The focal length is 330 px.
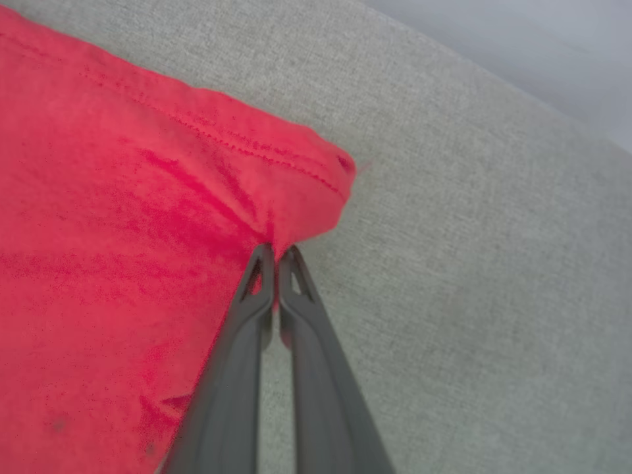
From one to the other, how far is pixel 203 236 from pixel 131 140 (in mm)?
50

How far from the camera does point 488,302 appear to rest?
162 millimetres

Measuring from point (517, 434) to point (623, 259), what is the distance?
107 millimetres

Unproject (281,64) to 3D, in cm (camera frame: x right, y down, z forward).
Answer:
(-1.6, -8.0, 14.7)

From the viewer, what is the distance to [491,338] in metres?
0.16

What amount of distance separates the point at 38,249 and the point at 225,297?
0.08 metres

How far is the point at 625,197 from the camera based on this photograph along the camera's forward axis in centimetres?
19.1

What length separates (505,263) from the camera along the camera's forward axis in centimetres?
16.5

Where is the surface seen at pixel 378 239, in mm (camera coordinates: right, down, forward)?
(28, 1, 150)

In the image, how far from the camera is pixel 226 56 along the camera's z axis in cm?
14.1

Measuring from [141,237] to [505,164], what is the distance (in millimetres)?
175

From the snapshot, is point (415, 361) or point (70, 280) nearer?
point (70, 280)

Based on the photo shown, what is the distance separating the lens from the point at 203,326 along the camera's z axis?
0.423 feet

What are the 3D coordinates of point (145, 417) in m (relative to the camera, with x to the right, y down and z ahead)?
(-0.069, 0.074, 0.121)

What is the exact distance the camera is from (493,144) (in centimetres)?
17.0

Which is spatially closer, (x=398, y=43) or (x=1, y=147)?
(x=1, y=147)

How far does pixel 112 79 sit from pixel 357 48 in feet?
0.37

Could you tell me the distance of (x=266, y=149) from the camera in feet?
0.45

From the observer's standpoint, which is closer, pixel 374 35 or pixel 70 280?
pixel 70 280

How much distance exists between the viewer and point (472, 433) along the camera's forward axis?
15.9 cm

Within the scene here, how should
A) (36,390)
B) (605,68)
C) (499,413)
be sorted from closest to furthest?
(36,390) → (499,413) → (605,68)

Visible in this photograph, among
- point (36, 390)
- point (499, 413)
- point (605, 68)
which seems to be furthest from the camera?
point (605, 68)
